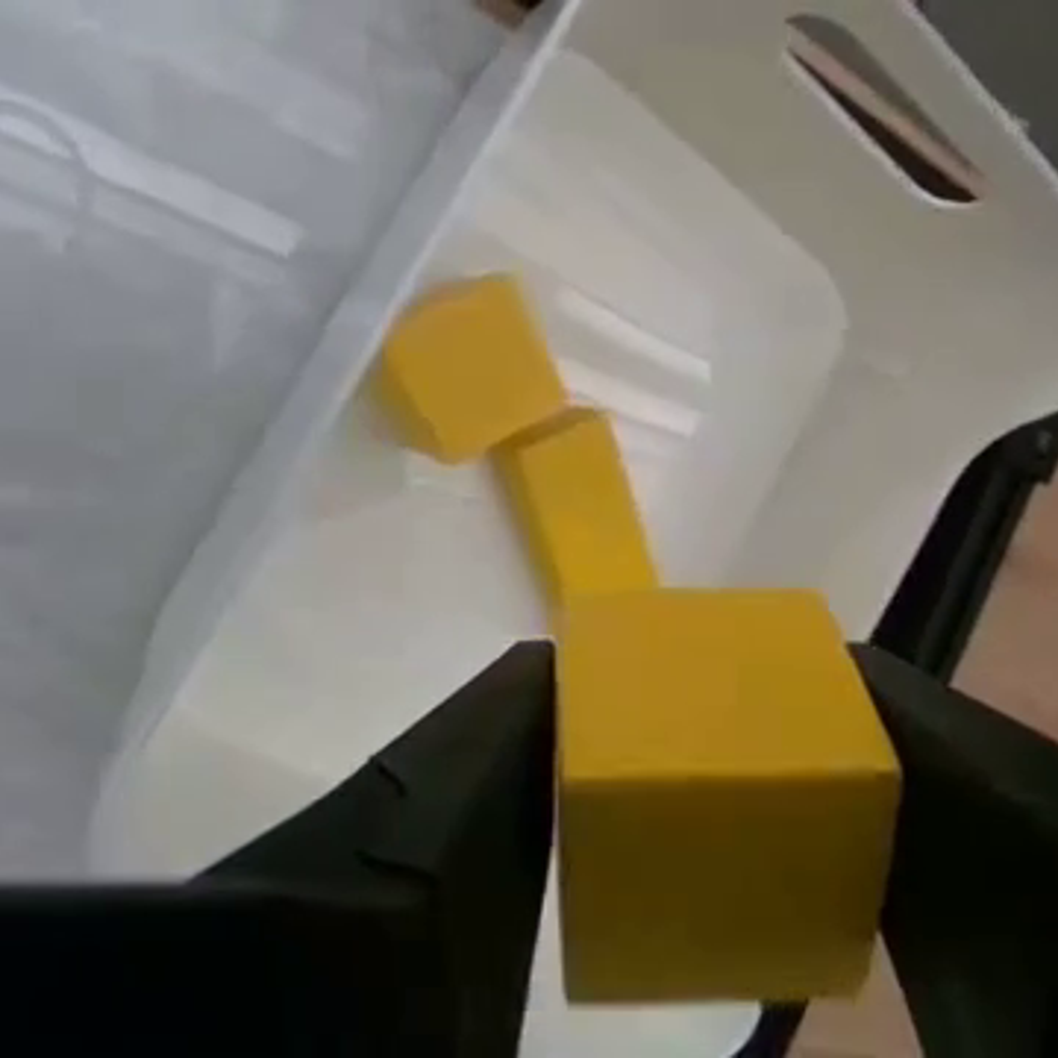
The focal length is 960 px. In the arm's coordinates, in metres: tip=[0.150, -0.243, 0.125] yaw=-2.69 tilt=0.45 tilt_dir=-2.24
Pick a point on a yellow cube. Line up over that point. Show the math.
Yellow cube: pixel (565, 471)
Going straight down, the gripper lands at: (685, 690)
Error right in the picture ~ 0.031 m (measured parallel to the ground, though from here the point appears left of the landing spot)
Error up in the picture ~ 0.012 m
Picture right, in the arm's axes = (cos(yaw), sin(yaw)) = (cos(-2.69), sin(-2.69)) = (-0.900, -0.436)
Picture up, in the arm's axes = (-sin(yaw), cos(yaw)) = (0.436, -0.900)
Move = error right * picture right + error up * picture up = 0.031 * (-0.900, -0.436) + 0.012 * (0.436, -0.900) = (-0.023, -0.024) m
Goal = tip + move = (0.150, -0.243) + (-0.023, -0.024) = (0.127, -0.267) m
Distance to move = sqrt((-0.023)**2 + (-0.024)**2) = 0.033 m
Lined up to begin with (within 0.02 m)? 0.033 >= 0.02, so no
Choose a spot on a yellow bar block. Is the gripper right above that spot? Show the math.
Yellow bar block: pixel (727, 753)
Going straight down, the gripper lands at: (685, 690)
Error right in the picture ~ -0.009 m (measured parallel to the ground, though from here the point appears right of the landing spot)
Error up in the picture ~ 0.003 m
Picture right, in the arm's axes = (cos(yaw), sin(yaw)) = (cos(-2.69), sin(-2.69)) = (-0.900, -0.436)
Picture up, in the arm's axes = (-sin(yaw), cos(yaw)) = (0.436, -0.900)
Move = error right * picture right + error up * picture up = -0.009 * (-0.900, -0.436) + 0.003 * (0.436, -0.900) = (0.009, 0.001) m
Goal = tip + move = (0.150, -0.243) + (0.009, 0.001) = (0.159, -0.242) m
Distance to move = sqrt(0.009**2 + 0.001**2) = 0.009 m
Lined up (within 0.02 m)? 0.009 < 0.02, so yes
